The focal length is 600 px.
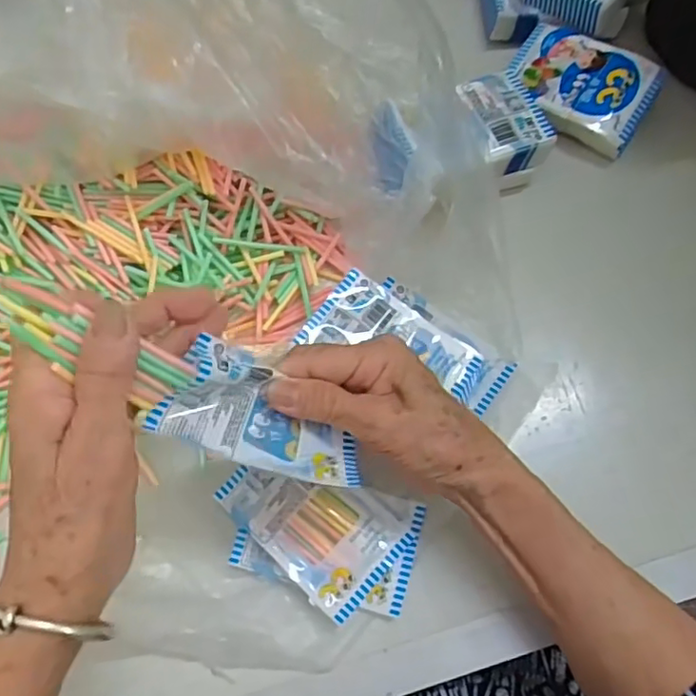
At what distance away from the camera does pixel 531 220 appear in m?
0.58

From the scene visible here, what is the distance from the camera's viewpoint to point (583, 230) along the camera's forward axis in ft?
1.78

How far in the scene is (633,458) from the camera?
16.33 inches

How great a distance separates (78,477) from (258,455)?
0.09 meters

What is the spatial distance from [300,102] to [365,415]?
8.87 inches

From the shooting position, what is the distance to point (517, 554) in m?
0.31

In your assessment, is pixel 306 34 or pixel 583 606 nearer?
pixel 583 606

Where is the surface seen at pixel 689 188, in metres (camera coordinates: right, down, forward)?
(0.266, -0.124, 0.470)

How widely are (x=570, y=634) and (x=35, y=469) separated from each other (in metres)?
0.26

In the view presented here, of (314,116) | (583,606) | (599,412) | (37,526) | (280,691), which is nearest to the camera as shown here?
(37,526)

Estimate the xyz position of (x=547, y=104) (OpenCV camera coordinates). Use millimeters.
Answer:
(149, -183, 453)

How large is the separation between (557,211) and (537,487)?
13.35 inches

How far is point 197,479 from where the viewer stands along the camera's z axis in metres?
0.39

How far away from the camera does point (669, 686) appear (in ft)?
0.93

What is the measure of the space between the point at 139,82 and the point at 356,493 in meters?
0.28

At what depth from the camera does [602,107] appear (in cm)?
44.3

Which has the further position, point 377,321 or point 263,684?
point 377,321

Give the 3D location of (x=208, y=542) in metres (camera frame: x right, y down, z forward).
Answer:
(-0.085, 0.119, 0.371)

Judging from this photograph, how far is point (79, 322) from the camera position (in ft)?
0.82

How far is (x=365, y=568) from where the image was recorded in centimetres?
34.9

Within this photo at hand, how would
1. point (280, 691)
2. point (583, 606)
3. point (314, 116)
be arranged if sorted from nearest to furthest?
point (583, 606) → point (280, 691) → point (314, 116)

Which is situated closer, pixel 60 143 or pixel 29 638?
pixel 29 638

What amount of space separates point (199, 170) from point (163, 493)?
218 mm
